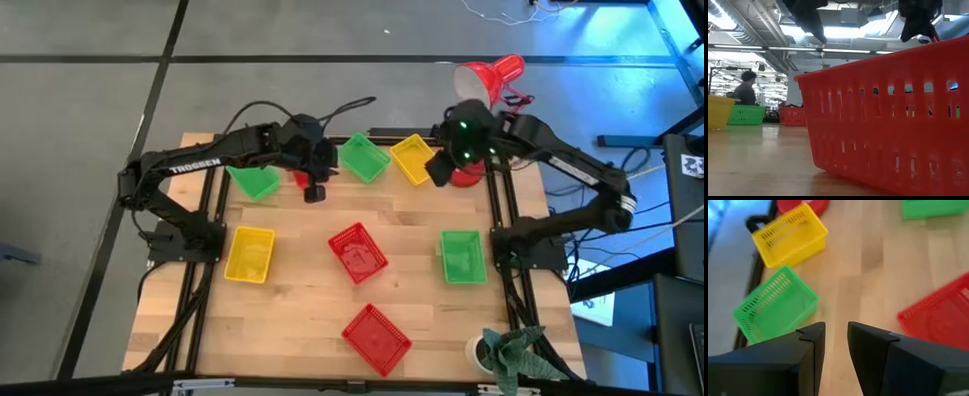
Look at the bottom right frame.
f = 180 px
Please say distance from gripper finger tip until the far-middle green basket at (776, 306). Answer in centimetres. It's 32.8 centimeters.
